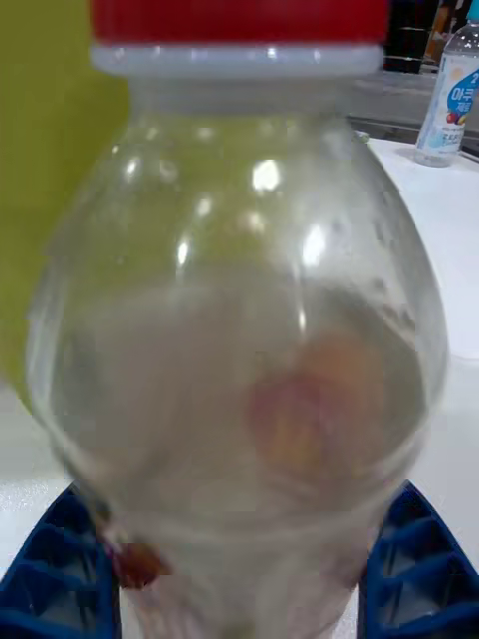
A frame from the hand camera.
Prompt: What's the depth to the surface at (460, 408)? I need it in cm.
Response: 24.9 cm, roughly.

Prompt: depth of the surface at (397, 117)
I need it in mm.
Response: Approximately 3828 mm.

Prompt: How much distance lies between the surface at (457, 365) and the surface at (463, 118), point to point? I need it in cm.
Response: 49.4 cm or so.

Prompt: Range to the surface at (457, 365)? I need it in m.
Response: Roughly 0.278 m from the viewpoint.

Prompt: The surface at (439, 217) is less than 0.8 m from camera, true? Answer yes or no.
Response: yes

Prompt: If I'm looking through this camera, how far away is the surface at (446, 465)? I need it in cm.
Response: Roughly 21.8 cm from the viewpoint.

